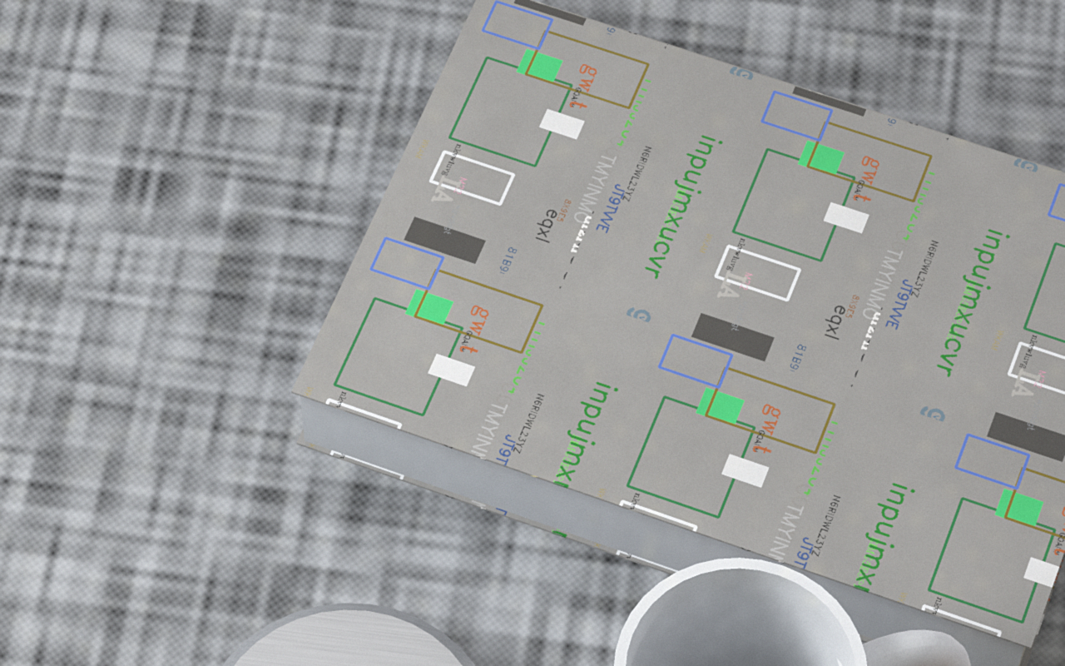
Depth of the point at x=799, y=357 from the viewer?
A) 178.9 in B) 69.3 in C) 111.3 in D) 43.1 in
D) 43.1 in
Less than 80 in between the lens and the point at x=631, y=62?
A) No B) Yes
B) Yes
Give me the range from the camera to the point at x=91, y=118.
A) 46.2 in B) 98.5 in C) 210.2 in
A) 46.2 in
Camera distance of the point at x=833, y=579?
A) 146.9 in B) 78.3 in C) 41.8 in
C) 41.8 in
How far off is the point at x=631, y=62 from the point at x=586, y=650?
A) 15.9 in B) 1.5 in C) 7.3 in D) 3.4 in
C) 7.3 in
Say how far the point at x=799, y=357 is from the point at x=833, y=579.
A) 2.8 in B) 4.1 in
A) 2.8 in
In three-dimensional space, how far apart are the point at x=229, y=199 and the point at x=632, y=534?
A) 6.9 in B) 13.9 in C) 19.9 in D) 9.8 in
A) 6.9 in
